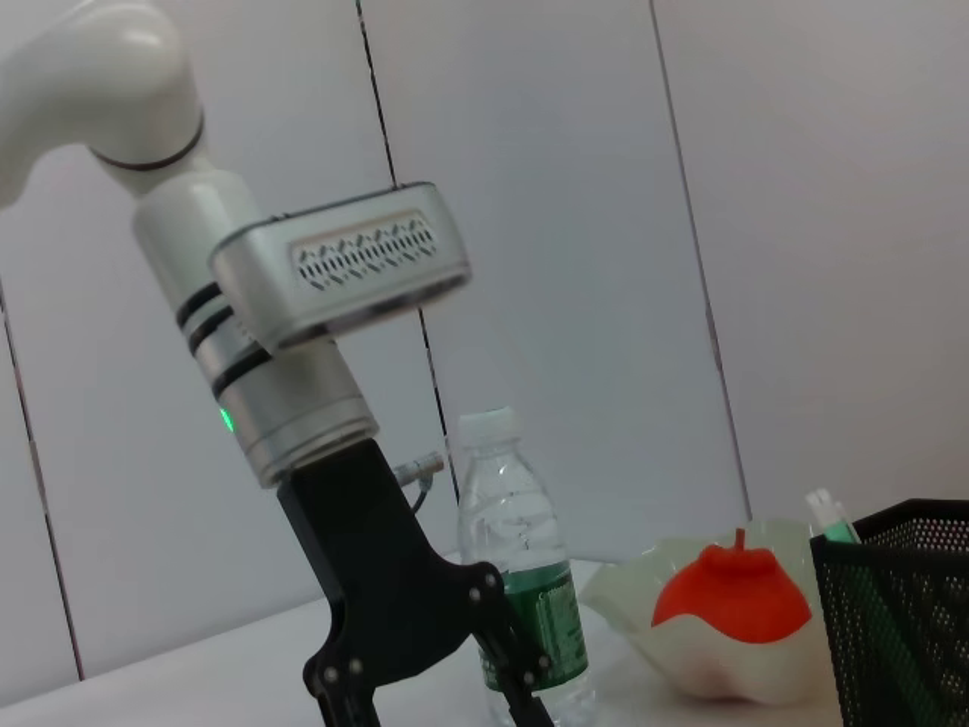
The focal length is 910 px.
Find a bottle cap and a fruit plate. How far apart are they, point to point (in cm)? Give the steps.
Bottle cap: at (500, 424), depth ≈ 50.0 cm
Fruit plate: at (707, 665), depth ≈ 47.1 cm
Offset in the image plane ≈ 16.0 cm
Depth offset = 50.0 - 47.1 = 2.9 cm
Total distance = sqrt(offset in the image plane^2 + depth offset^2) = sqrt(16.0^2 + 2.9^2) = 16.3 cm
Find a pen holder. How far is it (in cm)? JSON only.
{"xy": [894, 589], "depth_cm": 34.3}
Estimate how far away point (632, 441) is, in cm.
79.3
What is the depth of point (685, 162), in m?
0.689
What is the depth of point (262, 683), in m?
0.690
